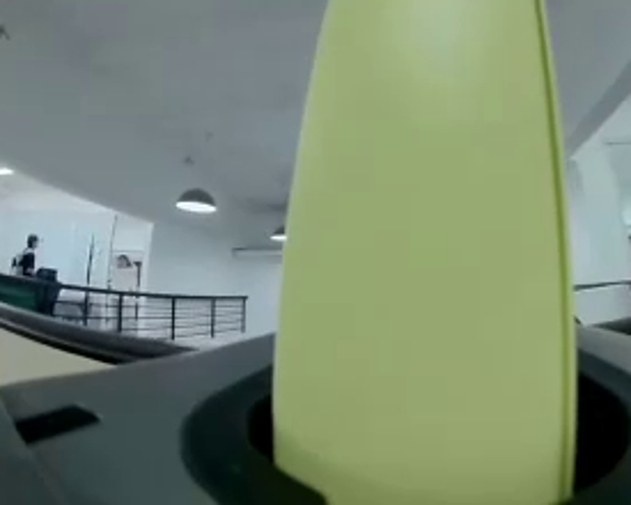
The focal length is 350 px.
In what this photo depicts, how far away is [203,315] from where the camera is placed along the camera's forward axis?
6.909 m

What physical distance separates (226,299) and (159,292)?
52.29 inches

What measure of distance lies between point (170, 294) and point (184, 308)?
15.83 inches

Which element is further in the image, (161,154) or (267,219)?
(267,219)

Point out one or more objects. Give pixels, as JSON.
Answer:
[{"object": "folder", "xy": [425, 237]}]

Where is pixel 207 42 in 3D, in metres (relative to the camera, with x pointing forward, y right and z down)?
(3.256, -1.231, -2.008)

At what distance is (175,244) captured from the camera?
21.750 feet

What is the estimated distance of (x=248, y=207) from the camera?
7338 mm

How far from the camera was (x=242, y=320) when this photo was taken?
300.35 inches

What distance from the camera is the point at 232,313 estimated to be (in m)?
7.425

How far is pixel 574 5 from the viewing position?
4.503ft

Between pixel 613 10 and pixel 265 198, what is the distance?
6.777m

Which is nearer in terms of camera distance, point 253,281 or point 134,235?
point 134,235

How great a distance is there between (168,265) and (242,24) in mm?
4527

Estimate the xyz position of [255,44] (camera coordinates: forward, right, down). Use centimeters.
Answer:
(322.7, -72.5, -200.5)

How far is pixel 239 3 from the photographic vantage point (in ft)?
8.825

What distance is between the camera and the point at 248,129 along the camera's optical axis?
491.8 cm

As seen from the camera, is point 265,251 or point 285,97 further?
point 265,251
